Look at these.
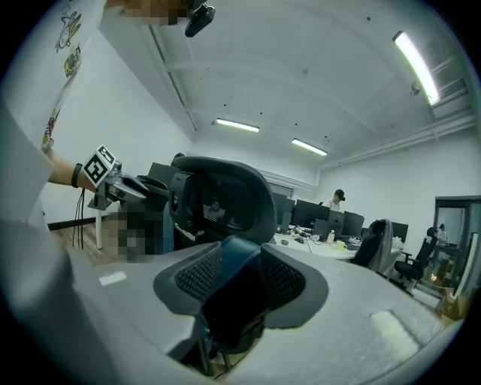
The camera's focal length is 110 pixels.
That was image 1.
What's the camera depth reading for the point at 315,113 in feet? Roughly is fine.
Approximately 7 feet
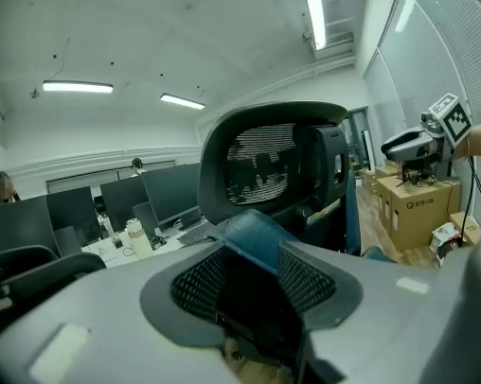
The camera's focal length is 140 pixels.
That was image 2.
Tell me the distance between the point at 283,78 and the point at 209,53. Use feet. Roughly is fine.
Approximately 5 feet
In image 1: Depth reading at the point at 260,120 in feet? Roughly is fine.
Approximately 10 feet
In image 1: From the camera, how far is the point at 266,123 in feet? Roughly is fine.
Approximately 10 feet
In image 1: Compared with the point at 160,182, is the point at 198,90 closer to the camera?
No
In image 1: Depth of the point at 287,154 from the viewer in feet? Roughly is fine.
Approximately 13 feet
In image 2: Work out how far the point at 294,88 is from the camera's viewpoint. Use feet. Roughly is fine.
Approximately 9 feet
